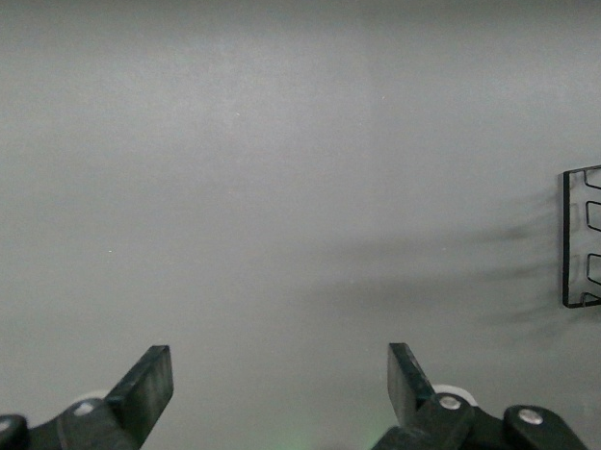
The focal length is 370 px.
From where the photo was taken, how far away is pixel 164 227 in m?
0.60

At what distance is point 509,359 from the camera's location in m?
0.63

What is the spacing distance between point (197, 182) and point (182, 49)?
196 millimetres

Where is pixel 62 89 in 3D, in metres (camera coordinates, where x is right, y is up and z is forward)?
(-0.362, 0.205, 0.567)

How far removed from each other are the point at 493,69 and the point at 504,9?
0.08 metres

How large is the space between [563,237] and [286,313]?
1.528 feet

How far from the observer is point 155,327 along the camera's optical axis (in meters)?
0.64

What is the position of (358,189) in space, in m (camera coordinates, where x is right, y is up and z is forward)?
(0.091, 0.055, 0.584)

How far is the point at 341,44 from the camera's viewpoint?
1.787 feet

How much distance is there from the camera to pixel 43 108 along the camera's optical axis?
0.57m

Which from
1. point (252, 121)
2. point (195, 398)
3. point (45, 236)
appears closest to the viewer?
point (252, 121)

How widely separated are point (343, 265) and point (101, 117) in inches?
17.40

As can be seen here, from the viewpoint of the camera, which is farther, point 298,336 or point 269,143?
point 298,336

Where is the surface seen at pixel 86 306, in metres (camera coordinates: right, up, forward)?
(-0.364, -0.139, 0.633)

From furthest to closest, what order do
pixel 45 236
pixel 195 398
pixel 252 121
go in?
pixel 195 398 > pixel 45 236 > pixel 252 121

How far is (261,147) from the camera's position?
57.5cm

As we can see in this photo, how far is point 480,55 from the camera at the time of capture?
542 mm

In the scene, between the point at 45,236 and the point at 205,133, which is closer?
the point at 205,133

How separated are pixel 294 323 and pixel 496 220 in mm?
369

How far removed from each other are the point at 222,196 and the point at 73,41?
31.3cm

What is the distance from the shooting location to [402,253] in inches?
23.68

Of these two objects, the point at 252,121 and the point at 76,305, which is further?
the point at 76,305

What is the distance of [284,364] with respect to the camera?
644 millimetres
